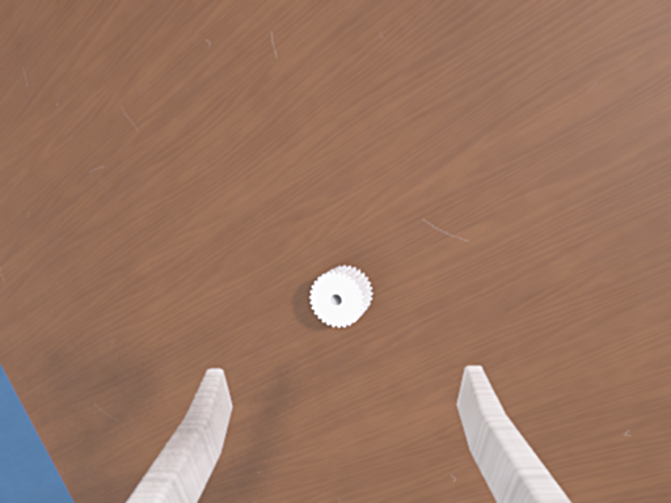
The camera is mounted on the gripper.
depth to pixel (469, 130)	22.3 cm
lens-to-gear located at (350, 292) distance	23.7 cm
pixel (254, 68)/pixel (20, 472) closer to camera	Pixel (254, 68)
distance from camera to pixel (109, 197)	31.1 cm
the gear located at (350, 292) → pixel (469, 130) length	11.1 cm
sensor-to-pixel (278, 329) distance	28.1 cm
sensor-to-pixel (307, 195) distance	25.9 cm
